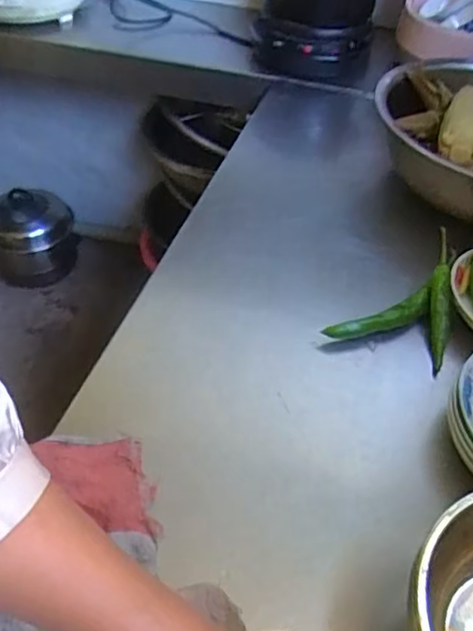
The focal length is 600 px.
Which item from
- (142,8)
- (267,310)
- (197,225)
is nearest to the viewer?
(267,310)

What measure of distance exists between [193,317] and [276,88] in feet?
2.018

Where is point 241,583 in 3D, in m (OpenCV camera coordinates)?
(0.004, 0.218, 0.478)

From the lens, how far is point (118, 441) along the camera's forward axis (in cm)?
55.6

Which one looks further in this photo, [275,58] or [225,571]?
[275,58]

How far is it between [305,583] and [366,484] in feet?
0.376

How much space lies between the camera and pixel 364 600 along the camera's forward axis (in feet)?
1.601

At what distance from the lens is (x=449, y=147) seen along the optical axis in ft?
2.674

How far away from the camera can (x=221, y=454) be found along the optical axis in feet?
1.848

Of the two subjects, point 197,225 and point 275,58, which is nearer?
point 197,225

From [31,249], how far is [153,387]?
112.6cm

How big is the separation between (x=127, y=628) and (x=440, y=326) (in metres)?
0.508

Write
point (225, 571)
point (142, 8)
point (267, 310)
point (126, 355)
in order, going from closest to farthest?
point (225, 571)
point (126, 355)
point (267, 310)
point (142, 8)

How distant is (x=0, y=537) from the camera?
27.1cm

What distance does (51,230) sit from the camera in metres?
1.609

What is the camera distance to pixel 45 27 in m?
1.218

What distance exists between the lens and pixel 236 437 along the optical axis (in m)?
0.578

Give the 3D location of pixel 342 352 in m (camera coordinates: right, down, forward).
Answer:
(0.117, 0.041, 0.663)

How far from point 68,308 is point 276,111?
86.4 centimetres

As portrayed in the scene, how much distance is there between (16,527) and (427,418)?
0.454 meters

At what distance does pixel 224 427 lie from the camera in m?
0.585

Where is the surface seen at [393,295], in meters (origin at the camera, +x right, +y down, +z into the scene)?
(0.189, -0.023, 0.721)

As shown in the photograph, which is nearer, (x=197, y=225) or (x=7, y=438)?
(x=7, y=438)
